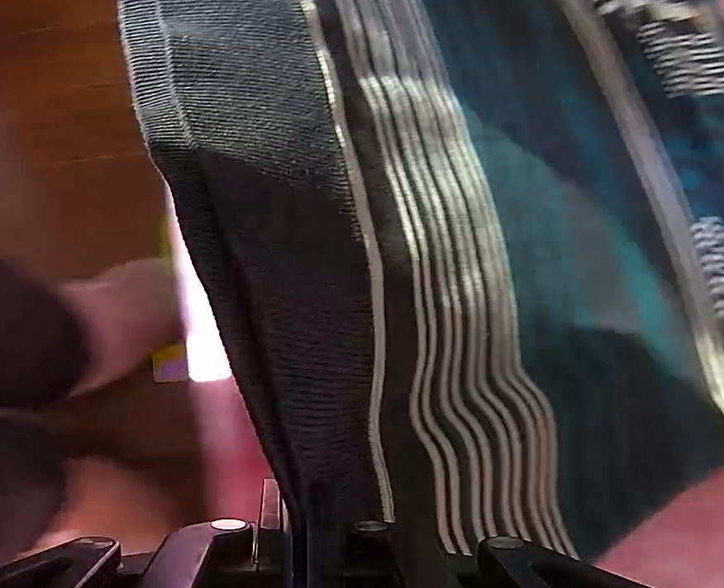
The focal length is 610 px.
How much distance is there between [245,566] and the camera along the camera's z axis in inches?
3.57

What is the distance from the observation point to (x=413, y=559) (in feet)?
0.28

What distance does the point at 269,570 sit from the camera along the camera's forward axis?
0.297 ft

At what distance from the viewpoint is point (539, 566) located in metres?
0.08
